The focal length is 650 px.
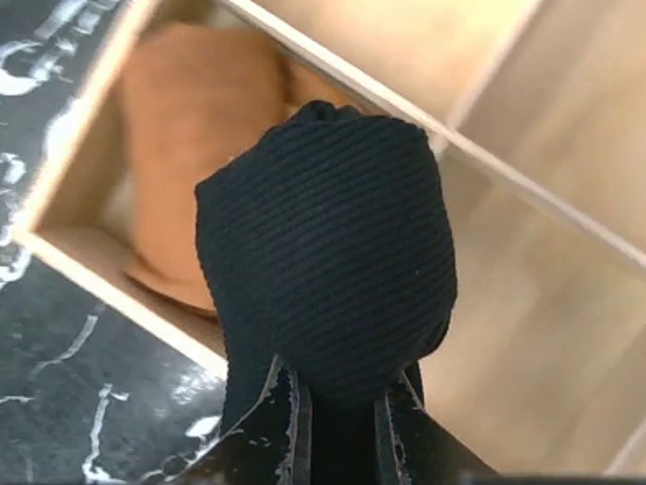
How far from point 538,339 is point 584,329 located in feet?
0.062

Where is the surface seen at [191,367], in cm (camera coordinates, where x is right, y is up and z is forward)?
(-5.7, -5.5, 28.2)

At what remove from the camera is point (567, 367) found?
256 mm

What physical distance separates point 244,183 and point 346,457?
5.3 cm

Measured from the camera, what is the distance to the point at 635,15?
24.2 cm

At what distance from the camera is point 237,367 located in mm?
127

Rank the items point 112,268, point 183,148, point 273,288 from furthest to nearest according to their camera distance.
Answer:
point 112,268 > point 183,148 > point 273,288

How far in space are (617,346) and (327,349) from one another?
18.5 cm

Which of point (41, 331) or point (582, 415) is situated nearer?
point (582, 415)

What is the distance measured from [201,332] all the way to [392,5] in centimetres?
14.5

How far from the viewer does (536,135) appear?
0.820ft

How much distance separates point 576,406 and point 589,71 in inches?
5.24

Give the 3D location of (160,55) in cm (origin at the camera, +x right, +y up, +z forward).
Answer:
(-5.4, 6.2, 22.2)

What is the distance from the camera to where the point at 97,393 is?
290 millimetres

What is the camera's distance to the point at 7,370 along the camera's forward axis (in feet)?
0.971

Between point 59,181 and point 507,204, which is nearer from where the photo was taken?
point 59,181

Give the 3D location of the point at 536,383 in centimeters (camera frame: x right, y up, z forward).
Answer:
(8.8, -5.8, 25.8)

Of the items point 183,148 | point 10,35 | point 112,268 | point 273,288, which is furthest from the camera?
point 10,35

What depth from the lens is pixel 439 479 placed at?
0.076 metres

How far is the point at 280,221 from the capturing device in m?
0.116

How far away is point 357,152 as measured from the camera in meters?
0.117
